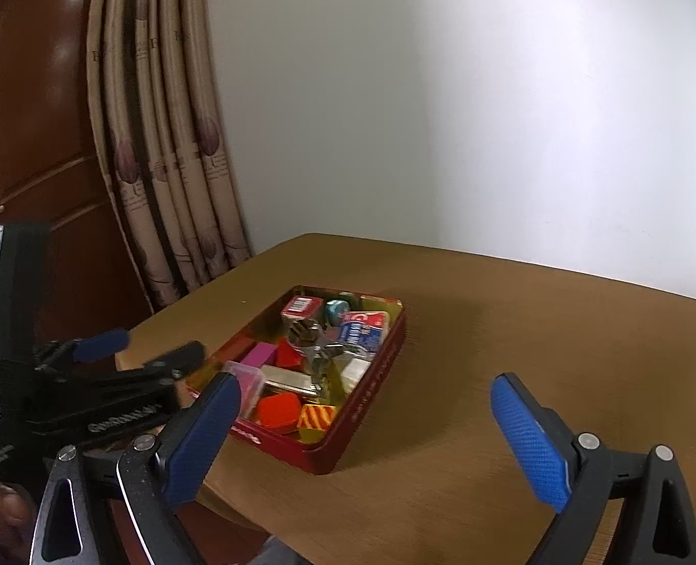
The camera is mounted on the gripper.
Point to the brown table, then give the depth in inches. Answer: (547, 348), 14 in
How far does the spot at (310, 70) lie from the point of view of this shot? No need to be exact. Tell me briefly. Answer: Along the camera's viewing axis, the spot at (310, 70) is 25 in out.
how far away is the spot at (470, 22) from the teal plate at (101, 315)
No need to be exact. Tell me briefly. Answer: I don't see any teal plate in this image.
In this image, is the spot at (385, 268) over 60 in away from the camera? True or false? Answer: False.
